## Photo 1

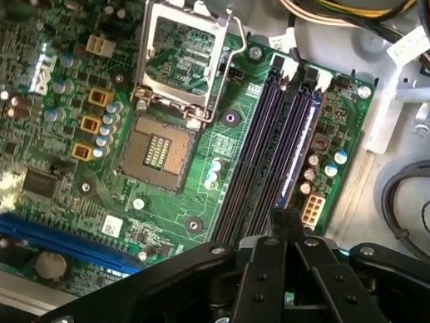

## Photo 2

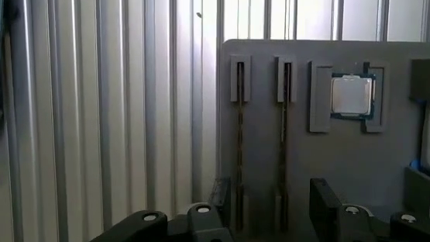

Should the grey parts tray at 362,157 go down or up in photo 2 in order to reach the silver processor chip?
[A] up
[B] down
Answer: [A]
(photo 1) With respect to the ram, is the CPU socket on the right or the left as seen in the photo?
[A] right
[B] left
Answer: [B]
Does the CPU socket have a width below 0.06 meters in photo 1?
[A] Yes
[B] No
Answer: [A]
